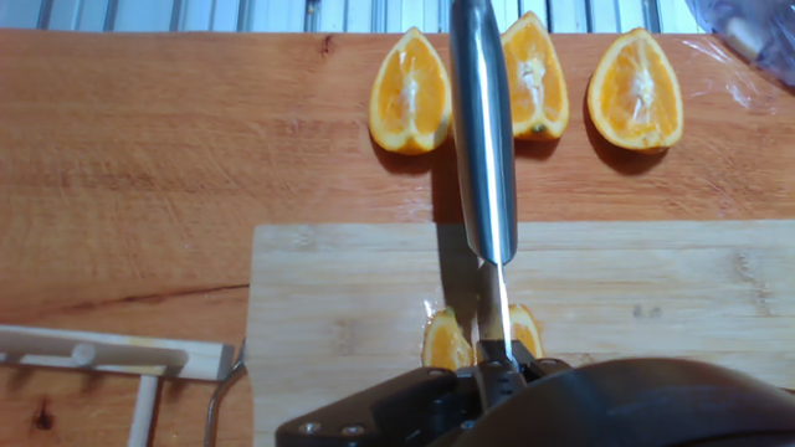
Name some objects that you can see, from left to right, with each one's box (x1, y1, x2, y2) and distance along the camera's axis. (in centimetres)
- wooden cutting board: [246, 220, 795, 446], 30.9 cm
- orange wedge: [369, 27, 451, 155], 32.2 cm
- orange wedge: [422, 307, 473, 371], 27.7 cm
- orange wedge: [502, 11, 570, 140], 32.2 cm
- orange wedge: [588, 29, 683, 153], 32.5 cm

